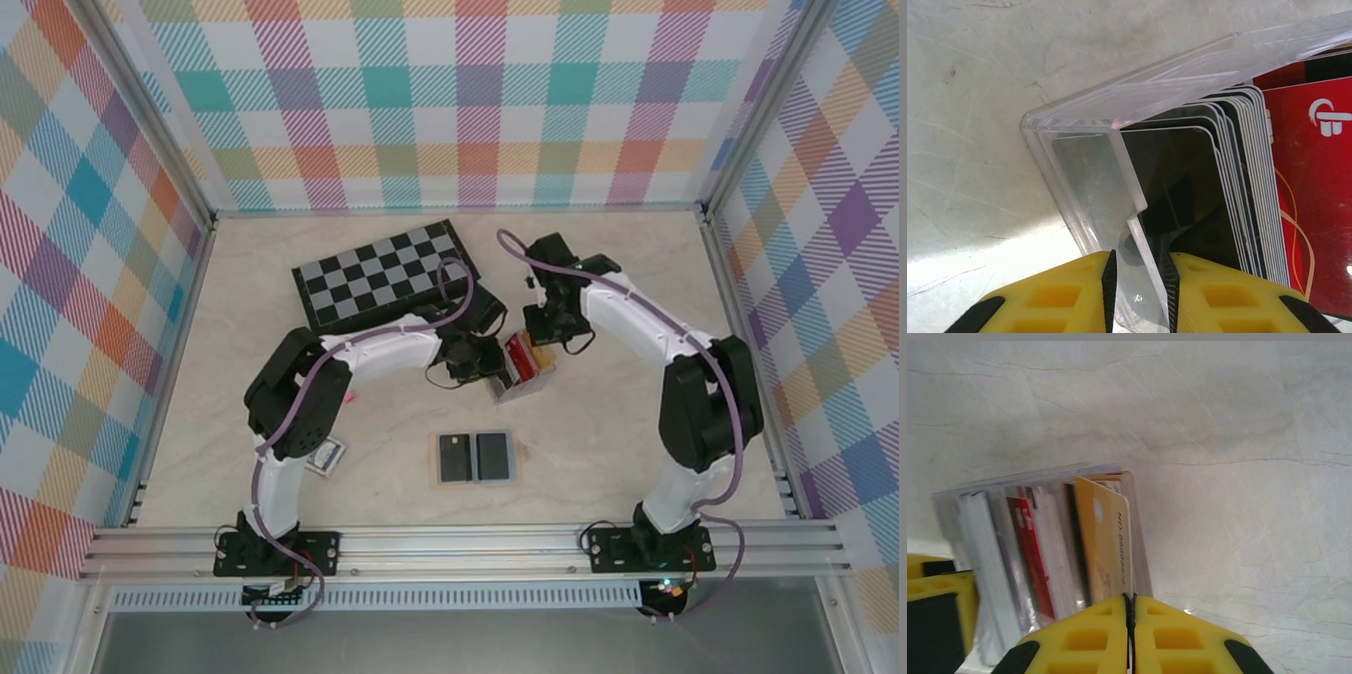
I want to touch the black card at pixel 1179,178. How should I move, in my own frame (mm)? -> 9 right, 37 up, 8 back
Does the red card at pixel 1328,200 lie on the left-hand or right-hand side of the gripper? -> right
